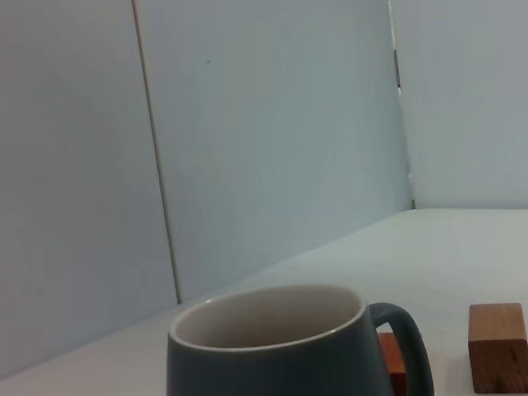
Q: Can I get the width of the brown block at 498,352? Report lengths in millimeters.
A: 29 mm wide.
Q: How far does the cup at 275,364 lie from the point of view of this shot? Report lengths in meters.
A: 0.240 m, roughly.
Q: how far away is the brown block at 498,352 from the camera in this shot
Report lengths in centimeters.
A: The depth is 37.3 cm.
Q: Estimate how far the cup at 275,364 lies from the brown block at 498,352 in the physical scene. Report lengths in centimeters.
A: Straight line: 17.8 cm.
